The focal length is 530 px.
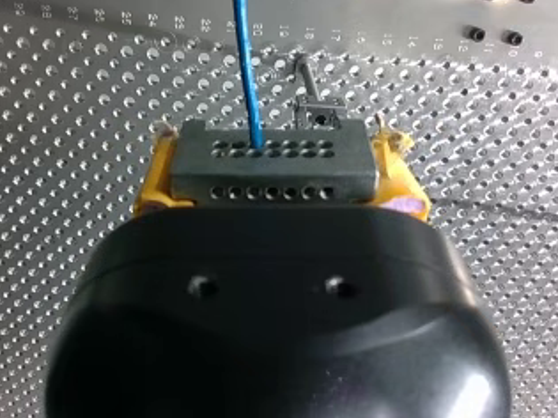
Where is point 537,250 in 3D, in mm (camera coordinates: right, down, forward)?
(247, 40, 523)

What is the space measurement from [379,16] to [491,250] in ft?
0.829

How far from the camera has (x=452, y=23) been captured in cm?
41.4

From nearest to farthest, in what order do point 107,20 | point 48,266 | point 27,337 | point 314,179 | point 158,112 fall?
1. point 314,179
2. point 107,20
3. point 158,112
4. point 48,266
5. point 27,337

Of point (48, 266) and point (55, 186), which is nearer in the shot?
point (55, 186)

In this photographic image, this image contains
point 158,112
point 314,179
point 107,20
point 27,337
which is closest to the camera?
point 314,179

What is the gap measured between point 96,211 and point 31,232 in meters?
0.069

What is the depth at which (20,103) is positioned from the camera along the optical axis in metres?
0.432

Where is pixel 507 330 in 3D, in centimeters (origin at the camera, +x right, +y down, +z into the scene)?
(24.1, 12.8, 57.3)

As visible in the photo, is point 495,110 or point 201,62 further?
point 495,110

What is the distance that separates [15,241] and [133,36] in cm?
23.3

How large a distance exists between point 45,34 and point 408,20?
0.278 m

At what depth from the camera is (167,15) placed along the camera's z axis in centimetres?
40.1

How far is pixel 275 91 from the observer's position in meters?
0.435

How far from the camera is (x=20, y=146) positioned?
17.63 inches

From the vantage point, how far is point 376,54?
16.65 inches

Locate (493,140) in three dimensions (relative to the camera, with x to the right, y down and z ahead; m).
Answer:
(0.182, -0.058, 0.464)

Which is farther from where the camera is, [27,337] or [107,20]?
[27,337]

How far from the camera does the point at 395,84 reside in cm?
43.5

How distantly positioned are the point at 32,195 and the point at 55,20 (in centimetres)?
15.9

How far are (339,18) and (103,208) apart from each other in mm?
262

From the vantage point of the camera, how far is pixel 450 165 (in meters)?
0.474

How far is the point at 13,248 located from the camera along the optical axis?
0.499 m
